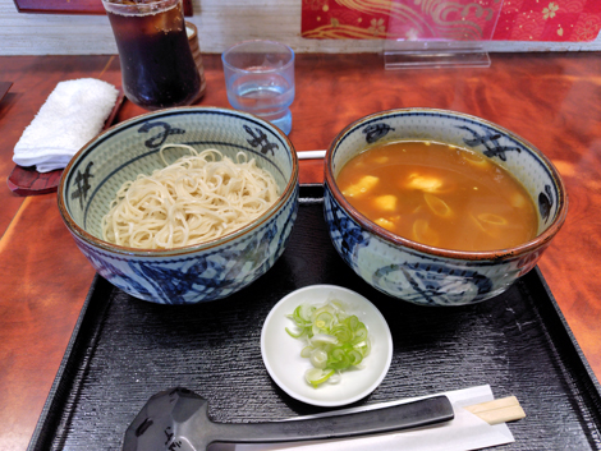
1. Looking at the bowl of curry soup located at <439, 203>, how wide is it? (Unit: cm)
17.9 centimeters
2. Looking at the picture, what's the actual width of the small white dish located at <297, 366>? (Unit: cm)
9.2 centimeters
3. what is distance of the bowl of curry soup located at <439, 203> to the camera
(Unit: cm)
38.8 centimeters
